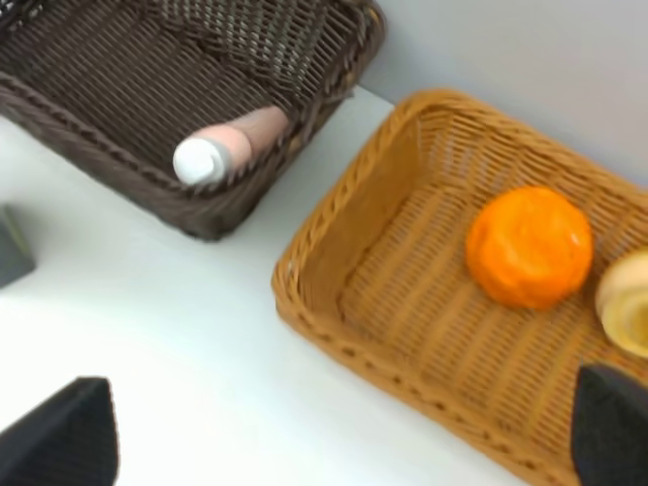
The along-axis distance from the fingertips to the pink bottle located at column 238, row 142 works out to 22.4 centimeters.
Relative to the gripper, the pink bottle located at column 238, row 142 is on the left.
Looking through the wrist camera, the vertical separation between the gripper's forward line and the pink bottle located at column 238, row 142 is 0.1 centimeters up.
